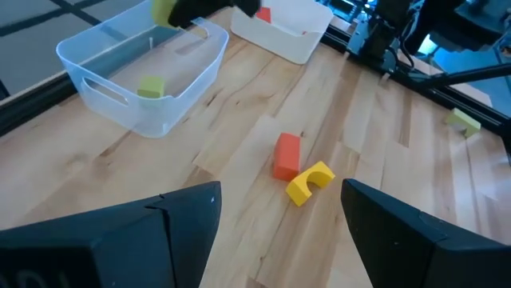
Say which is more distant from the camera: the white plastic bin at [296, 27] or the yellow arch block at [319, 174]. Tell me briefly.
Looks like the white plastic bin.
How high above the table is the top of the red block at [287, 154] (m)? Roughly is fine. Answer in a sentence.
It reaches 0.03m.
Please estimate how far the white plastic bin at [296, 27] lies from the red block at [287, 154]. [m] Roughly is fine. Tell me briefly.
0.38m or so.
